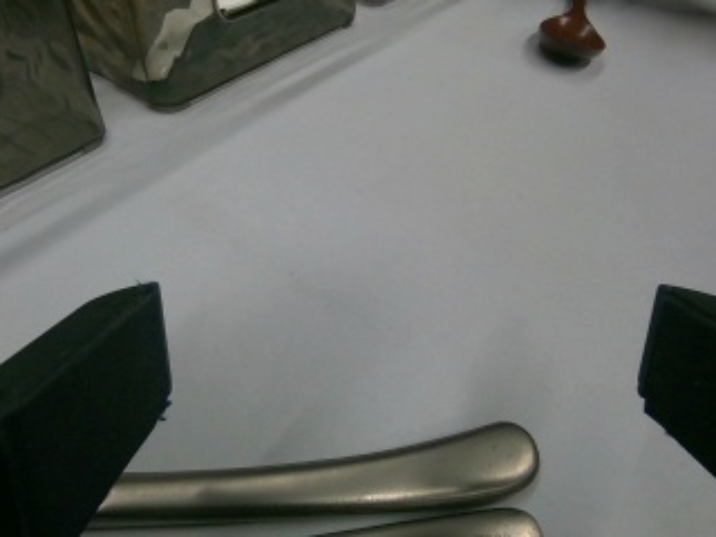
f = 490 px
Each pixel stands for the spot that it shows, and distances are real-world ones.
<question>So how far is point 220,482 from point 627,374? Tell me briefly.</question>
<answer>roughly 128 millimetres</answer>
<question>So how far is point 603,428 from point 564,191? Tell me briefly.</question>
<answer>roughly 111 millimetres</answer>
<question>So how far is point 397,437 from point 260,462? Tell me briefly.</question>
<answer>roughly 37 millimetres</answer>
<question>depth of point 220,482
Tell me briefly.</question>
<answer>Approximately 117 millimetres.</answer>
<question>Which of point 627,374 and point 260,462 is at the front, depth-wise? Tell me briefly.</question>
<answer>Closer: point 260,462</answer>
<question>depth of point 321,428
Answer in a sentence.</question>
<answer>It's about 132 millimetres away.</answer>
